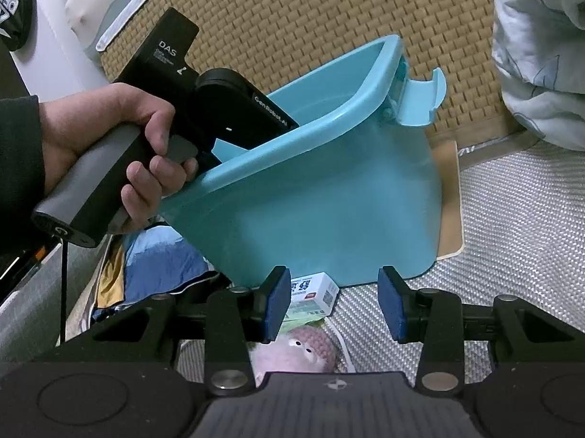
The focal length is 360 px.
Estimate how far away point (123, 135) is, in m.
0.19
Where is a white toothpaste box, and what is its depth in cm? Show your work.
Location: (315, 292)
Opposite edges: (309, 275), (312, 317)
Size in pixels = √((312 − 309)² + (317 − 275)²) = 42 px
Physical size ≈ 3.6 cm
Depth = focal length × physical size / size in pixels = 360 × 3.6 / 42 = 30.9 cm
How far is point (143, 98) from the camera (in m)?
0.20
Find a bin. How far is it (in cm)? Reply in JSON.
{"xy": [342, 195], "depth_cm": 23.6}
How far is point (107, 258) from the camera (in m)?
0.43
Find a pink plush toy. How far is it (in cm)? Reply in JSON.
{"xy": [304, 348], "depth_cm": 22.4}
